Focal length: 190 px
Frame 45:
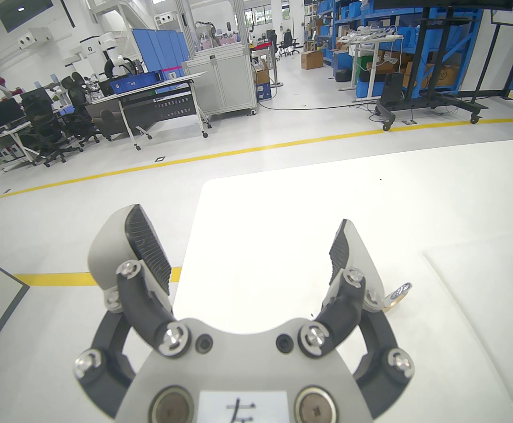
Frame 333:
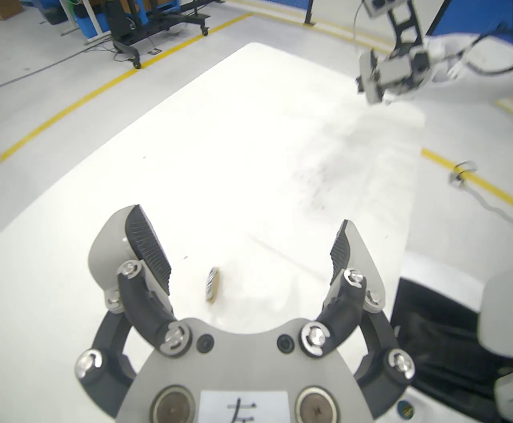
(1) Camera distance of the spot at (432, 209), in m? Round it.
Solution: 1.2 meters.
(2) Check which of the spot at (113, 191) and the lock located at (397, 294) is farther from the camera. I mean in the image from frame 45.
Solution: The spot at (113, 191).
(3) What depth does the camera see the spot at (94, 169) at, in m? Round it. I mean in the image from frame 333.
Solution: 0.4 meters.
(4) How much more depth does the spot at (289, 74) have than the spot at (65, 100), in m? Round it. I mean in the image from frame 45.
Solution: 1.1 meters.
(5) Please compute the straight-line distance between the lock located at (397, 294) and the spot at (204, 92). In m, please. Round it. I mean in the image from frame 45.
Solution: 3.4 meters.
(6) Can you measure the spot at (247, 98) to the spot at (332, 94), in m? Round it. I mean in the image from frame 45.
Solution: 1.4 meters.
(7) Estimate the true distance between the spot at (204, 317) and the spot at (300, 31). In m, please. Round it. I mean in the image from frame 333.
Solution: 3.2 meters.
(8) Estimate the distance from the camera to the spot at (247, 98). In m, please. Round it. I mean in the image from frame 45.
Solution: 2.9 meters.
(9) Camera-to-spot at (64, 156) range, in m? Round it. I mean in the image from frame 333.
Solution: 1.3 meters.
